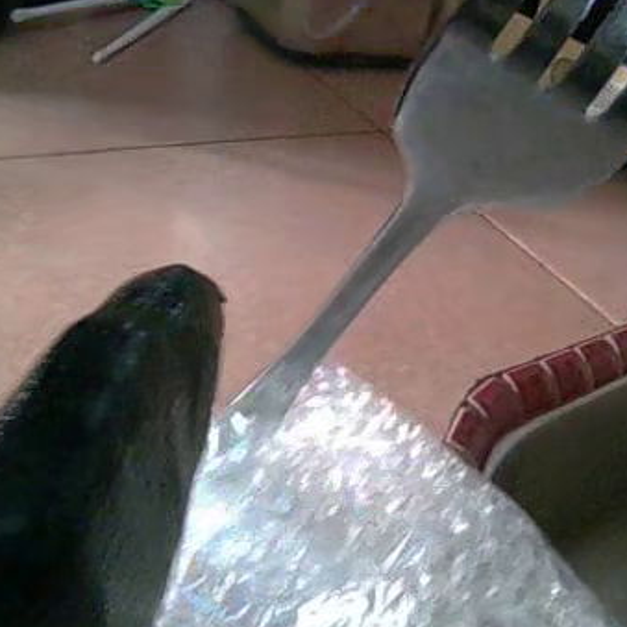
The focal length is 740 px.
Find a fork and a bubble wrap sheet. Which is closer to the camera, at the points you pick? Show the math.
Fork: at (491, 134), depth ≈ 10.2 cm
Bubble wrap sheet: at (356, 577), depth ≈ 14.8 cm
Depths: 10.2 < 14.8
Answer: fork
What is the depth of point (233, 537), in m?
0.154
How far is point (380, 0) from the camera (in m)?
0.449
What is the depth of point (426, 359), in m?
0.260
